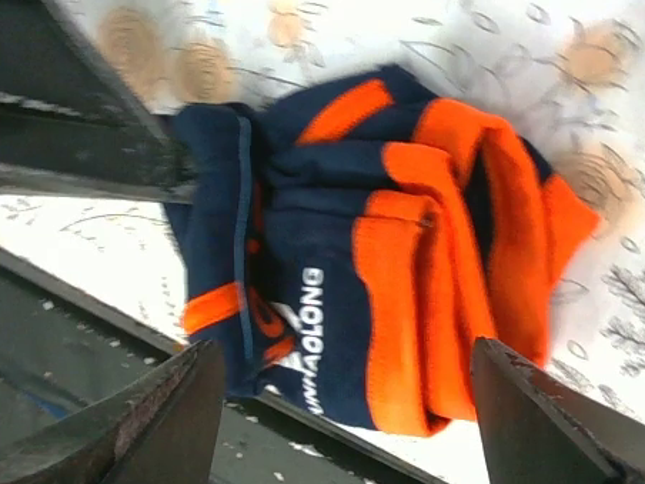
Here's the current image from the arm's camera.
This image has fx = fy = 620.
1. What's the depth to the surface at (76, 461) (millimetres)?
about 76 mm
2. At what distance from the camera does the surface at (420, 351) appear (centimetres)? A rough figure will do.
about 18 cm
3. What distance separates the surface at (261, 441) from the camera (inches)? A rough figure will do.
about 10 in
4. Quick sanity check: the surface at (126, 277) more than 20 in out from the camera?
no
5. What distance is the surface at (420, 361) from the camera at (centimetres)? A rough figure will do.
about 18 cm
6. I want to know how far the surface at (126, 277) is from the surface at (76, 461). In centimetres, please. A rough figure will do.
about 22 cm
